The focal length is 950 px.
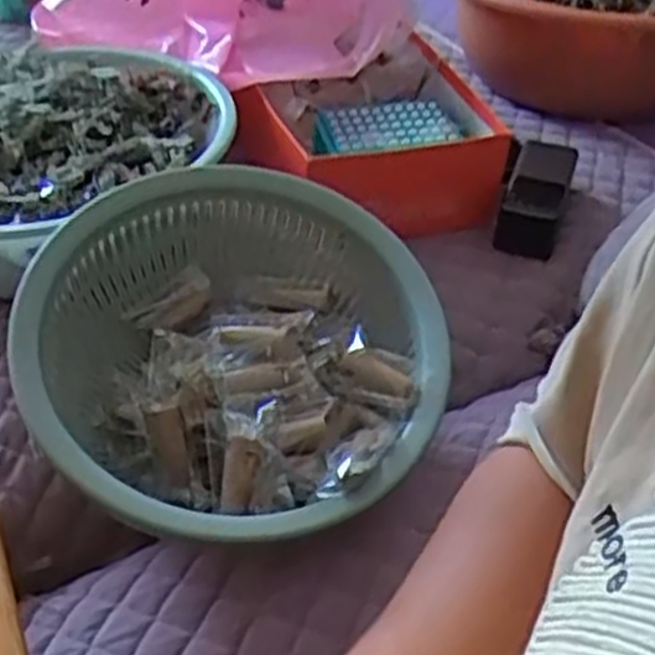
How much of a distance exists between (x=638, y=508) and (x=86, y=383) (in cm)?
47.4

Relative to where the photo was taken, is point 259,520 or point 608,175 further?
point 608,175

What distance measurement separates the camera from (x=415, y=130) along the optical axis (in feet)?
2.80

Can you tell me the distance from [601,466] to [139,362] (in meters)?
0.47

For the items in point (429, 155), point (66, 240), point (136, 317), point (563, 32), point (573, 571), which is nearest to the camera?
point (573, 571)

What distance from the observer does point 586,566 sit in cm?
26.7

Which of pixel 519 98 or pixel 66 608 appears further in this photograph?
pixel 519 98

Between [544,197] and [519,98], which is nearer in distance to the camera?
[544,197]

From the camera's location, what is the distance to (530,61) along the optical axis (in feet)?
3.45

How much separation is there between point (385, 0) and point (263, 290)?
0.33 m

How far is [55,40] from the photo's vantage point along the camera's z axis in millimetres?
971

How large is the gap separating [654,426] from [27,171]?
0.63 metres

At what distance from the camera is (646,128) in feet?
3.27

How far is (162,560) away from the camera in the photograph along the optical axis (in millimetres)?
629

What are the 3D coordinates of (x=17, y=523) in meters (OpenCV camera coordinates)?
(-0.210, 0.133, 0.643)

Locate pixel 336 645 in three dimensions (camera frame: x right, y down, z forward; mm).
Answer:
(5, 190, 571)

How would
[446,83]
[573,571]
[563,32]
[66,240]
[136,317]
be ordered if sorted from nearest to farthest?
1. [573,571]
2. [66,240]
3. [136,317]
4. [446,83]
5. [563,32]

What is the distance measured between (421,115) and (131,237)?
320 millimetres

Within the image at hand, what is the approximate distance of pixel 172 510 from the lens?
22.03 inches

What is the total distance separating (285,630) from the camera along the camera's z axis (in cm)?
57.5

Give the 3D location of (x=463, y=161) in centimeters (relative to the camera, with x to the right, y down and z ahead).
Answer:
(11.6, -14.2, 81.9)

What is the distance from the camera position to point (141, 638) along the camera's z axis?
1.922 feet

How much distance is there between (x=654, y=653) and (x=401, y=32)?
2.551ft
